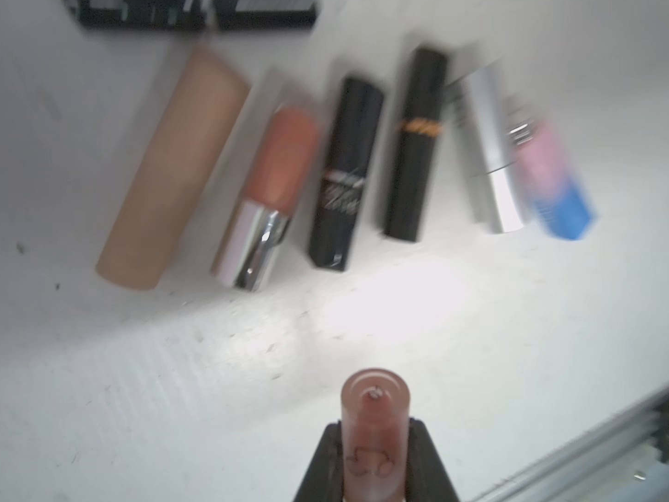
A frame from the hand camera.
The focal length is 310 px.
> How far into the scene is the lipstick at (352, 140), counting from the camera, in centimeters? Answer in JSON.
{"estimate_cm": 13.0}
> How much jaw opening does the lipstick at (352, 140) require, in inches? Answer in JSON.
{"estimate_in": 0.7}
